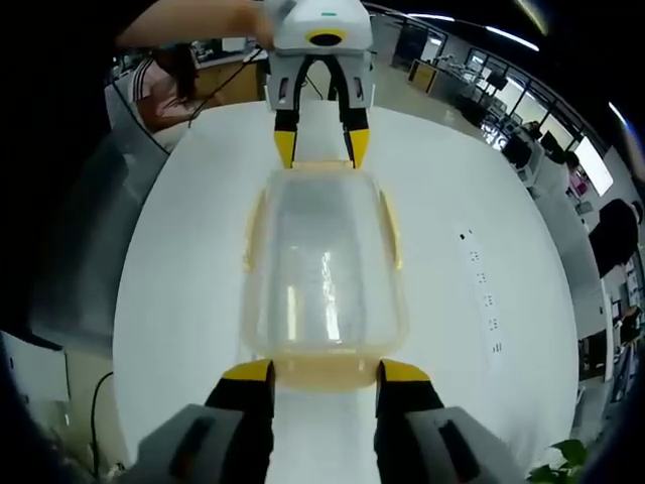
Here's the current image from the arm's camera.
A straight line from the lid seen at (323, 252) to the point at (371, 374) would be 4.8 inches long.
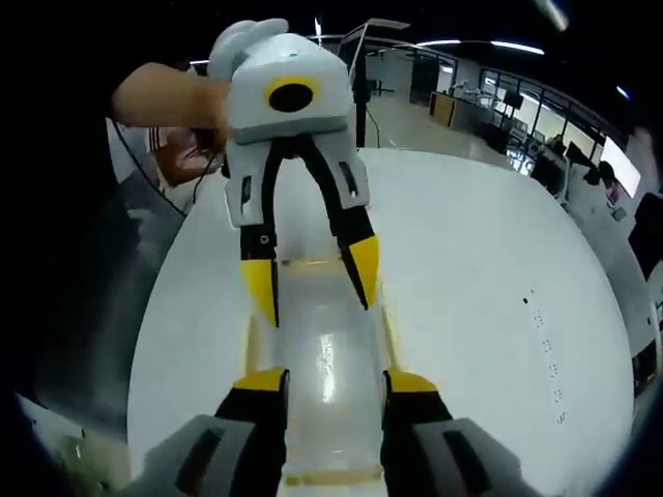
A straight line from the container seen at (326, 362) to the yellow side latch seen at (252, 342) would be 3.3 inches long.
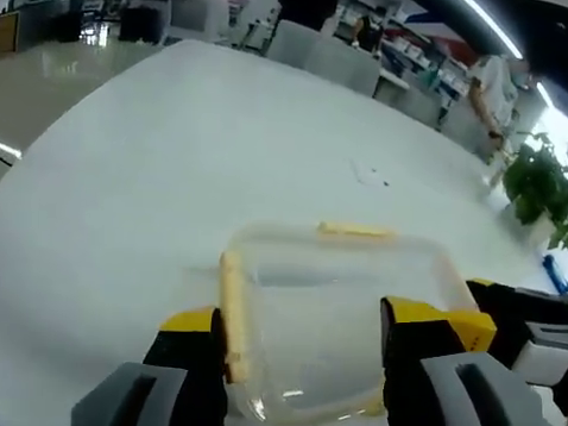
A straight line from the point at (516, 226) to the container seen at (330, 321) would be 30.9 inches long.
